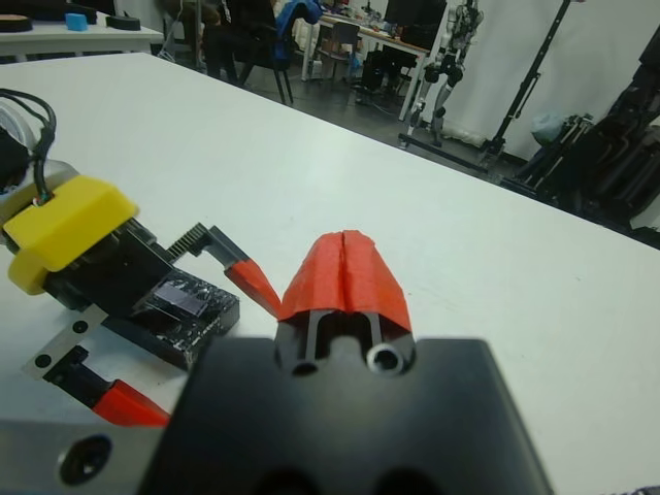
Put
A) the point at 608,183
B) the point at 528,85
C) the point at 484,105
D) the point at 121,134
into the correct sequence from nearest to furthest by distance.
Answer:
the point at 121,134
the point at 608,183
the point at 528,85
the point at 484,105

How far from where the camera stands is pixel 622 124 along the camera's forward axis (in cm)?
136.7

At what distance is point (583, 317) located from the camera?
34.8cm

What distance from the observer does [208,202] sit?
35.8 centimetres

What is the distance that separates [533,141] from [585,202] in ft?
4.130

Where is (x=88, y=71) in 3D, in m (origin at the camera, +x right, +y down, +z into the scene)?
(-0.510, -0.395, 0.607)

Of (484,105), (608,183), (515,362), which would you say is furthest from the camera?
(484,105)

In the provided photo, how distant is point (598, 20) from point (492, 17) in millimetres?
820

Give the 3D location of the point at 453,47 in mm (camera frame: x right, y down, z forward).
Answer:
(968, -1873, 2616)

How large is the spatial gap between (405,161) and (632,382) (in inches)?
18.25

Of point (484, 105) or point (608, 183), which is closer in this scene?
point (608, 183)

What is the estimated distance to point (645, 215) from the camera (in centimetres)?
227.1

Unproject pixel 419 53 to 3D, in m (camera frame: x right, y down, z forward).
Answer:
(0.805, -2.175, 3.119)

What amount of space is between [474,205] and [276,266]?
1.197 ft

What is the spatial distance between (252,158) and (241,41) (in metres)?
2.718

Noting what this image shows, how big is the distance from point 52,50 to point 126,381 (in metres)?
1.059

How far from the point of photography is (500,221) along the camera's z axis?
48.6cm

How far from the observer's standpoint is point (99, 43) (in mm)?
869

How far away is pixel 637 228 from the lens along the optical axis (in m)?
2.234

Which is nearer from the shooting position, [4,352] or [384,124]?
[4,352]

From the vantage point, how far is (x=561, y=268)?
417 mm

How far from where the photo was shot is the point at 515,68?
108.36 inches

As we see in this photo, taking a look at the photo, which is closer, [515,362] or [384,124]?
[515,362]
